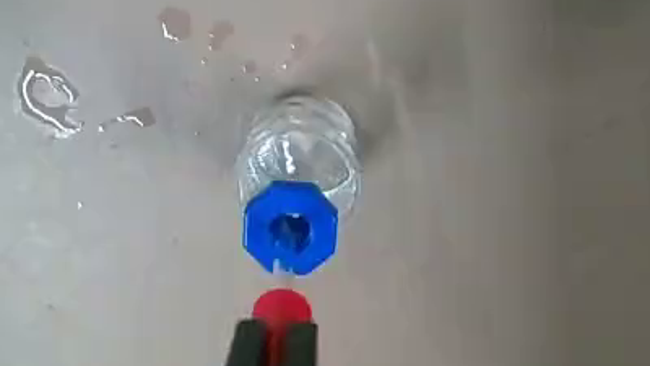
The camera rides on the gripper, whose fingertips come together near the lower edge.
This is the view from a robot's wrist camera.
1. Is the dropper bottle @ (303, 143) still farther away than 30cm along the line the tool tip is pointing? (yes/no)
no
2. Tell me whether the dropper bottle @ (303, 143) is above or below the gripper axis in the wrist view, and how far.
up 3.6cm
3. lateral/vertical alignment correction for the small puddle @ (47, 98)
left 13.4cm / up 5.1cm
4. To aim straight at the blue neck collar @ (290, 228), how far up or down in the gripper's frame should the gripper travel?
up 0.8cm
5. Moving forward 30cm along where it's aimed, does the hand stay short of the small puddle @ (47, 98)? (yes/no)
no
